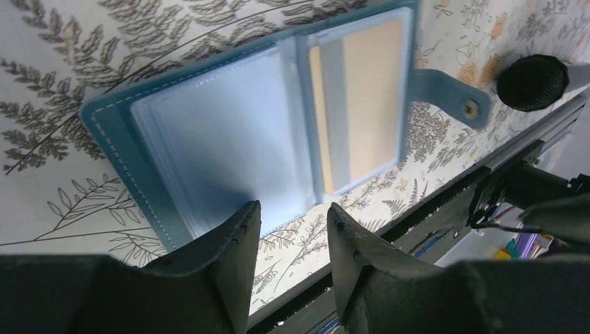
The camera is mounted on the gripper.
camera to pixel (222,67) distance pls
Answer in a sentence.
The camera sees pixel (222,67) at a depth of 4 inches.
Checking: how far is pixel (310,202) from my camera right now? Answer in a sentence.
The camera depth at pixel (310,202) is 7 inches.
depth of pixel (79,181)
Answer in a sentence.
The distance from the camera to pixel (79,181) is 4 inches.
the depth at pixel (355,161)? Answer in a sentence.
The image puts pixel (355,161) at a depth of 7 inches.
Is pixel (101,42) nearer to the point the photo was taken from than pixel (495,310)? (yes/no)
no
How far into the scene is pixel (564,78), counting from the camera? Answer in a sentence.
The distance from the camera to pixel (564,78) is 10 inches.
